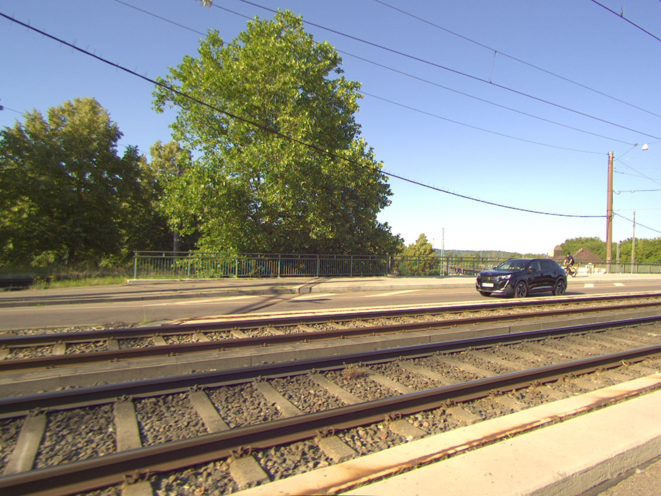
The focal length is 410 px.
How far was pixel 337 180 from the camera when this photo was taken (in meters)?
20.4

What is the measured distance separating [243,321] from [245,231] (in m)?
13.8

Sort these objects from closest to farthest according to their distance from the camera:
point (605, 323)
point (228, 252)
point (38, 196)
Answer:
point (605, 323)
point (228, 252)
point (38, 196)

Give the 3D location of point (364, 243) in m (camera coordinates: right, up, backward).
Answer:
(2.00, 0.23, -23.74)

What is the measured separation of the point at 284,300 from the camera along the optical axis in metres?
13.1

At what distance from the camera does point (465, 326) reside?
7.07 metres

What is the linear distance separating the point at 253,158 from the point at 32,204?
21155mm

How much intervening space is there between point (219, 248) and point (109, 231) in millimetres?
13814

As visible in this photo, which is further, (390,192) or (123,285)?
(390,192)

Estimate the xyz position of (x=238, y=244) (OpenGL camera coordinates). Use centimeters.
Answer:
(-463, 18, -2061)

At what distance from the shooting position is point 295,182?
20081 millimetres

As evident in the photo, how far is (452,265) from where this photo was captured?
28079 millimetres

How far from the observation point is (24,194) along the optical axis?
28921mm

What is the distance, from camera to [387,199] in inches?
1046

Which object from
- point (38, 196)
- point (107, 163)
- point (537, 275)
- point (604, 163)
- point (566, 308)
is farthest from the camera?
point (604, 163)

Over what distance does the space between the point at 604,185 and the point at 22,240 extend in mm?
48085

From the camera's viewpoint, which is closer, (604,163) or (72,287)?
(72,287)

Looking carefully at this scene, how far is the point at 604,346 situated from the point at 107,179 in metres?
30.7

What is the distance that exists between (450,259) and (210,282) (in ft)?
56.1

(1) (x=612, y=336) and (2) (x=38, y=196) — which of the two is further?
(2) (x=38, y=196)

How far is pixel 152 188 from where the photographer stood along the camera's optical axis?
35.6 m

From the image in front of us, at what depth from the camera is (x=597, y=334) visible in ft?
24.5

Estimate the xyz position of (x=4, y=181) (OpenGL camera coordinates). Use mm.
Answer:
(-20610, 4018, -25743)
